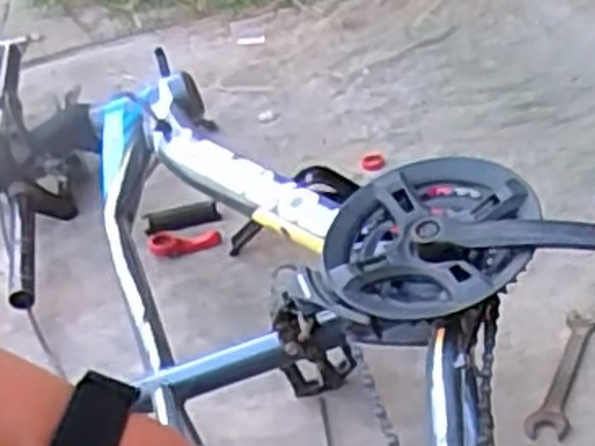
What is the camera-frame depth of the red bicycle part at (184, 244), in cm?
121.9
